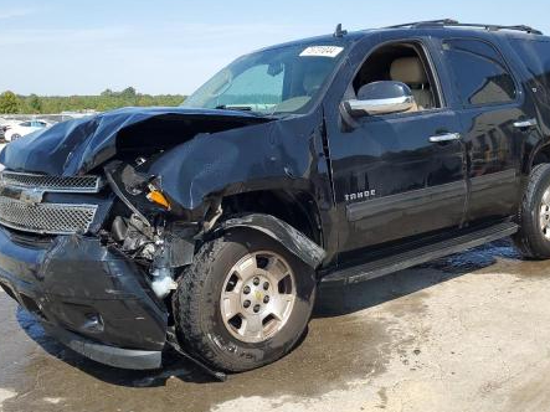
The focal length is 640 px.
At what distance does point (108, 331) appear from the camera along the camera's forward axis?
10.9ft

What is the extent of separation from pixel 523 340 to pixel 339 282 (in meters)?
1.20

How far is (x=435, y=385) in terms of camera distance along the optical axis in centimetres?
344

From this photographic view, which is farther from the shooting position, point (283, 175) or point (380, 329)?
point (380, 329)

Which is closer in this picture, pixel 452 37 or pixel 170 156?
pixel 170 156

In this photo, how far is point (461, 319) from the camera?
443cm

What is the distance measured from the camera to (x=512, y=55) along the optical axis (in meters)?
5.48

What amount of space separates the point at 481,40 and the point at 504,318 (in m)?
2.31

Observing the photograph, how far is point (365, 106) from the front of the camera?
393 cm

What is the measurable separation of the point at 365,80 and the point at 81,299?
275 centimetres

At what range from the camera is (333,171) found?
390 centimetres

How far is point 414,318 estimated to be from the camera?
4.50m

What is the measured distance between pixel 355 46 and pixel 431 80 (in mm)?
826

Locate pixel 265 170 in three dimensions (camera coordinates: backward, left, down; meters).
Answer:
(-3.57, 0.05, -0.20)

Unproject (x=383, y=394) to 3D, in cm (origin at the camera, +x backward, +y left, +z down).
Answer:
(-338, -56, 98)

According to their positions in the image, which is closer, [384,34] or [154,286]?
[154,286]

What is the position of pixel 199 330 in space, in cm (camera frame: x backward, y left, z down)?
(-337, 39, 65)

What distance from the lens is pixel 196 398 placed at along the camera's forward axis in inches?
136

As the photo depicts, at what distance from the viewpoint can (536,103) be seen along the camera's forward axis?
547cm

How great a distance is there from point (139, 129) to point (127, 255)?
0.69 meters

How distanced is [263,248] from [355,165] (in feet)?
2.80
